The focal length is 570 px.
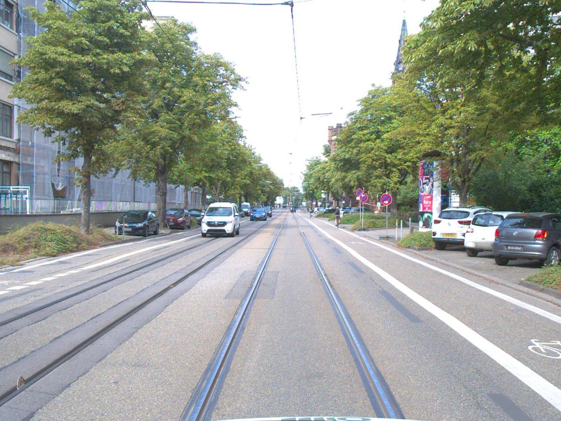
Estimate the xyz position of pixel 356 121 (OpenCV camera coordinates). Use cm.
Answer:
(600, -672, 4463)

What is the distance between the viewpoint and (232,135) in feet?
216

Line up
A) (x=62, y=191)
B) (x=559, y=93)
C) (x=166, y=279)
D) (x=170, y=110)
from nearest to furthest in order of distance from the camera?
1. (x=166, y=279)
2. (x=559, y=93)
3. (x=170, y=110)
4. (x=62, y=191)

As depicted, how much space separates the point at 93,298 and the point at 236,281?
3.06 metres

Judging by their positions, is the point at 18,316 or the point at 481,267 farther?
the point at 481,267

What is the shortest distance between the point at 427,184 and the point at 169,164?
56.5 feet

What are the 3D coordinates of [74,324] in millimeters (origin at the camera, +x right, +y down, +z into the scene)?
(-2678, 1419, 7463)

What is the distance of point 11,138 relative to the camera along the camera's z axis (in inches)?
1774

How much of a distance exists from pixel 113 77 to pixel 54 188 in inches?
1129

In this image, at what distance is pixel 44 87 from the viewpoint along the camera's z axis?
2525 cm

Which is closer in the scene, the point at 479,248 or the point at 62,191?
the point at 479,248

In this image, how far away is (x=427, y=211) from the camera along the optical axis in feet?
95.8

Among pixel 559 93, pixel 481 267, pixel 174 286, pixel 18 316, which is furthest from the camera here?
pixel 559 93

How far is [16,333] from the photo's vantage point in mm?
6870

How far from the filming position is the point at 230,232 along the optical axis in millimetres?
29941

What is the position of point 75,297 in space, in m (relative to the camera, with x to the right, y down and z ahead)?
(-3.43, 1.39, 9.62)

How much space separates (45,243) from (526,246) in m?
14.8

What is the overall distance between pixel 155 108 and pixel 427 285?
25942 mm

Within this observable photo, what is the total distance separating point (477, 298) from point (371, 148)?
108ft

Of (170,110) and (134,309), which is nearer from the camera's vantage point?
(134,309)

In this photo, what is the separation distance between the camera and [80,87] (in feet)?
75.2

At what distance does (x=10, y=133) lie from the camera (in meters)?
45.1

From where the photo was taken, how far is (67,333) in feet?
22.8
